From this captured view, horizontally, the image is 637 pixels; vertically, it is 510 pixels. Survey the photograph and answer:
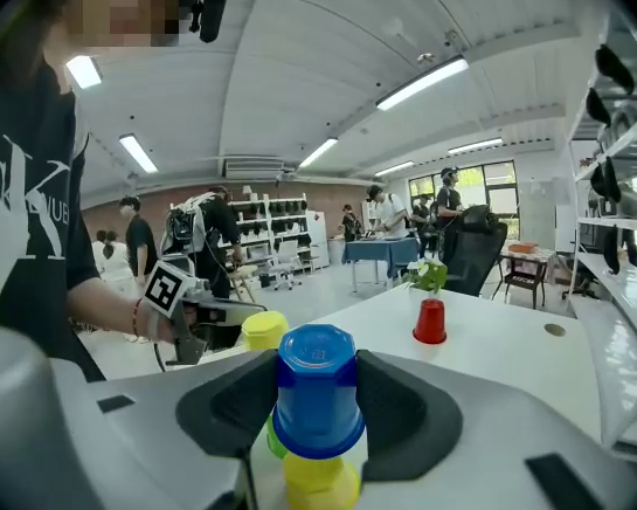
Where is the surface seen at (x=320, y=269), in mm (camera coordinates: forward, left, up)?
(4559, -61, -379)

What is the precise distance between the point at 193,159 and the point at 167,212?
140.7cm

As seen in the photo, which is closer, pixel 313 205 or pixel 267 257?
pixel 267 257

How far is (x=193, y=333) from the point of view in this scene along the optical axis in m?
0.224

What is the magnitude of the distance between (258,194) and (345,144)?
2326mm

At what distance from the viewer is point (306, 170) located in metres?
4.636

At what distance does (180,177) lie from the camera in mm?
3385

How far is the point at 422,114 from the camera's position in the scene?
2338 millimetres

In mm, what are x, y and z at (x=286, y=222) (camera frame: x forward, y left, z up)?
(4176, 755, 776)

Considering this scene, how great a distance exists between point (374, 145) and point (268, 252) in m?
3.446

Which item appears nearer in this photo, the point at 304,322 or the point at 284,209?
the point at 304,322

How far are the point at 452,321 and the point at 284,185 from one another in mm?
4692

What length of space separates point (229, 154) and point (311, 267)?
3.113 metres

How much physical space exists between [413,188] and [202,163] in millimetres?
5722

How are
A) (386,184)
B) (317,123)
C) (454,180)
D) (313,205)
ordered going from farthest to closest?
1. (386,184)
2. (313,205)
3. (317,123)
4. (454,180)

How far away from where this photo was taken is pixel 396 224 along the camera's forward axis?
229.5 centimetres

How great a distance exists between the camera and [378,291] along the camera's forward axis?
258.1cm

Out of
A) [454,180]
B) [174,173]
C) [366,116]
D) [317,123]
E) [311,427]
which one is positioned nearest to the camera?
[311,427]

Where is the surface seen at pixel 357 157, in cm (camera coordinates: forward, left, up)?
(429.1, -100.8, 256.5)

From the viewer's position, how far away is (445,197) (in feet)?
6.227

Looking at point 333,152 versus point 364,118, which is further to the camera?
point 333,152

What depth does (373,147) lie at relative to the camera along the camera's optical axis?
3.759 m

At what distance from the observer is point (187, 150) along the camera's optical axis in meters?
2.578
